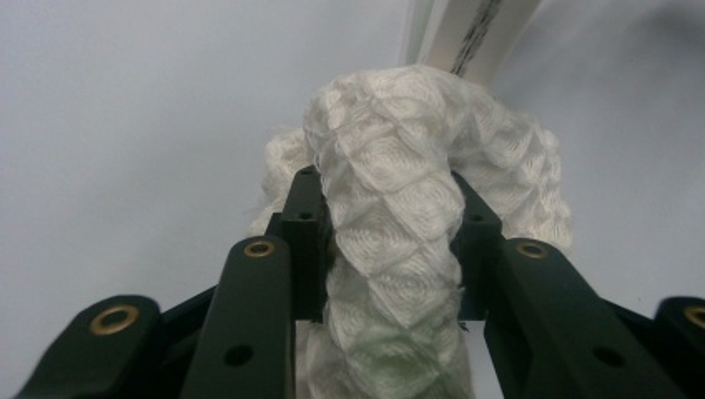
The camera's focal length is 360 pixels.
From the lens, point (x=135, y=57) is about 18 cm away.
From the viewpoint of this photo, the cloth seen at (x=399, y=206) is 7 cm away.
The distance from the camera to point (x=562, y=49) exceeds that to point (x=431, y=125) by 13 cm.
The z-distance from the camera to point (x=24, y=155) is 14 cm.
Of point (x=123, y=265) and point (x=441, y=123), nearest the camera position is point (x=441, y=123).
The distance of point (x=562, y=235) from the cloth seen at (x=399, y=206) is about 7 cm.
